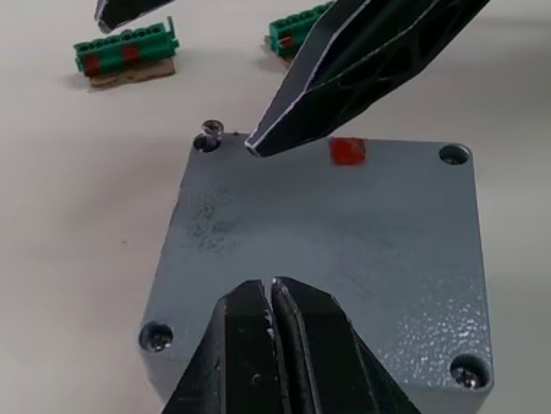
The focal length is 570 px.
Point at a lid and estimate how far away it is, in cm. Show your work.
Location: (330, 245)
Edges: (161, 249), (488, 302)
Apparent size = sqrt((488 - 161)**2 + (302 - 249)**2) = 331 px
Actual size ~ 7.8 cm
Depth = focal length * actual size / apparent size = 570 * 7.8 / 331 = 13.4 cm
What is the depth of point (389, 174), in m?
0.15
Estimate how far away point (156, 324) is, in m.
0.13
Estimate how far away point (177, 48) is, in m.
0.28
